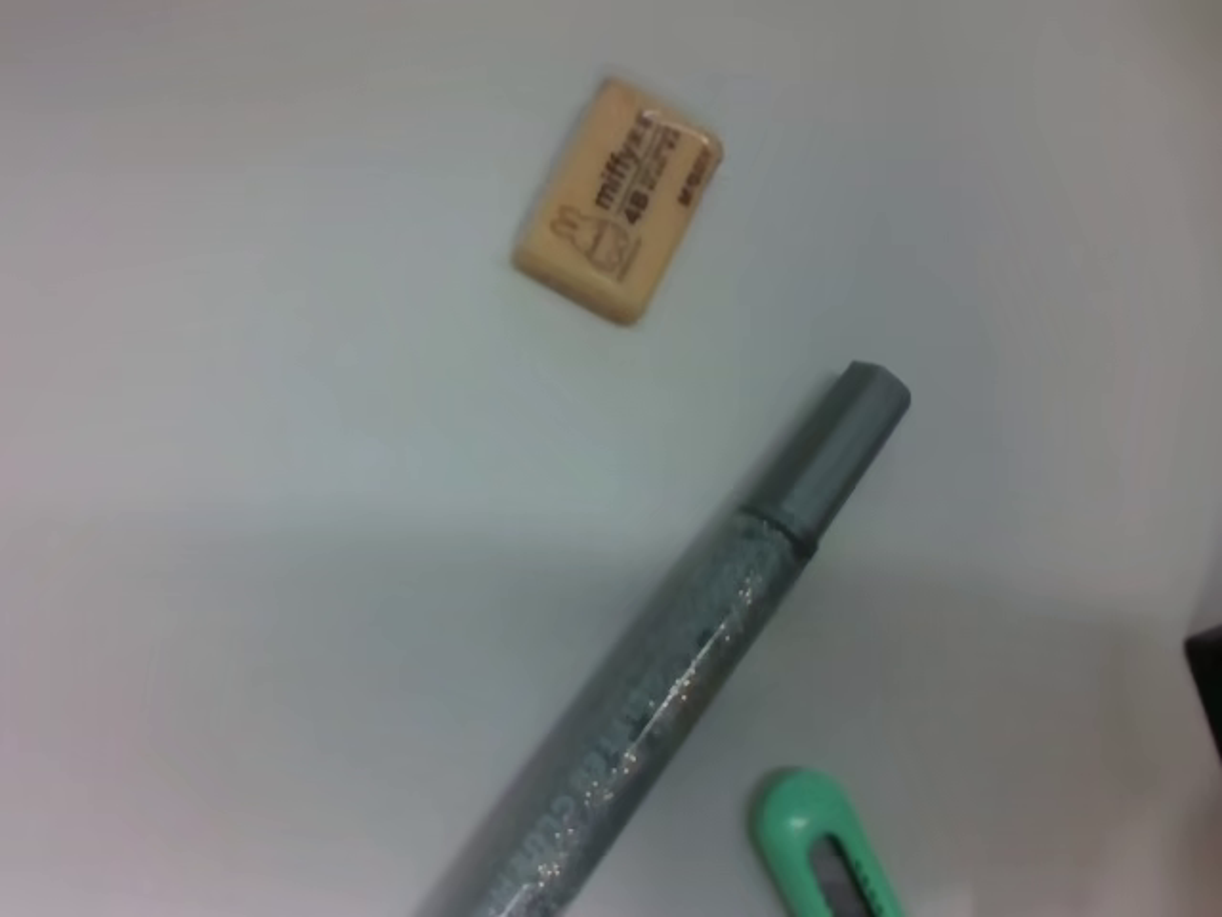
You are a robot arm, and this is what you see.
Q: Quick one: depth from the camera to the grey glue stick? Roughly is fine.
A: 0.17 m
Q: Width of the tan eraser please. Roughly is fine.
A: 0.02 m
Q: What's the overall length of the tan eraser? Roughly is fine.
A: 0.03 m
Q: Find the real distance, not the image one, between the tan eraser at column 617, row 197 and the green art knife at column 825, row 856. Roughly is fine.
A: 0.11 m
